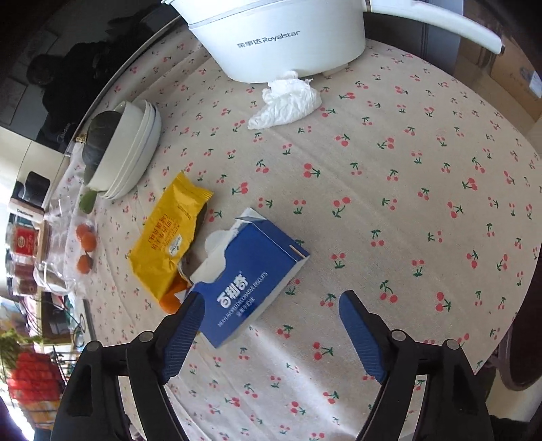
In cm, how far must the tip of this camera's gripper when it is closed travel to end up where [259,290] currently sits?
1.1

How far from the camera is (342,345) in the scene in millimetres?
131

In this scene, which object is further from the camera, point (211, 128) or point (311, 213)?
point (211, 128)

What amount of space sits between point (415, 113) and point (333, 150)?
10.4cm

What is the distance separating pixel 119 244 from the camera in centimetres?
26.3

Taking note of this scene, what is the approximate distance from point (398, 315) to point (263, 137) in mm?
201

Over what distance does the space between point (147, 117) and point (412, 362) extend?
35.3 centimetres

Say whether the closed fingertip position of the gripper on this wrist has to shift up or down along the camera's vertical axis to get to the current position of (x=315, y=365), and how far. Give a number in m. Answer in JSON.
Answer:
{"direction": "down", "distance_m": 0.059}

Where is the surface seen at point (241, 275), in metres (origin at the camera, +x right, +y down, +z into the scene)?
(-0.021, 0.025, 0.140)

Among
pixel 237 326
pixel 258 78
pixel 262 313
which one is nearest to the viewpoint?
pixel 237 326

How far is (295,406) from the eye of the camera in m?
0.143

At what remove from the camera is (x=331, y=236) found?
0.153 m

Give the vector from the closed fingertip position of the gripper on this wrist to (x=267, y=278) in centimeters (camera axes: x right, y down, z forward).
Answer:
(-0.4, -1.0, 0.7)

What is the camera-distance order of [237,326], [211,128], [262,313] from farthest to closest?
[211,128] > [262,313] > [237,326]

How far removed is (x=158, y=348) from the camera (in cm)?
6.3

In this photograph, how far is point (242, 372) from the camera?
16.6 cm

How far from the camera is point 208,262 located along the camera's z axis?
15.1cm

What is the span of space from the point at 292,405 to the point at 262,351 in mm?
61

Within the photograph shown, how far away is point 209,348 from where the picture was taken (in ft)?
0.597

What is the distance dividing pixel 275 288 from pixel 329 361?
0.070 metres

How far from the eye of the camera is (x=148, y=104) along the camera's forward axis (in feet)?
0.735

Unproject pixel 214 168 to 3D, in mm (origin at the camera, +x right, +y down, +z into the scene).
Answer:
(-63, -75, 209)

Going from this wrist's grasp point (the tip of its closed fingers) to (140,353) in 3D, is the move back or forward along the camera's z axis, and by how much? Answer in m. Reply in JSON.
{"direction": "back", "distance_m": 0.072}

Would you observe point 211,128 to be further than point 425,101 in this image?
Yes

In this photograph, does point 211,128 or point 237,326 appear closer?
point 237,326

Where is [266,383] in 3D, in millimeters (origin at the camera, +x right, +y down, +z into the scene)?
(-6, 130, 156)

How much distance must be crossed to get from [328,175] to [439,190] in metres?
0.098
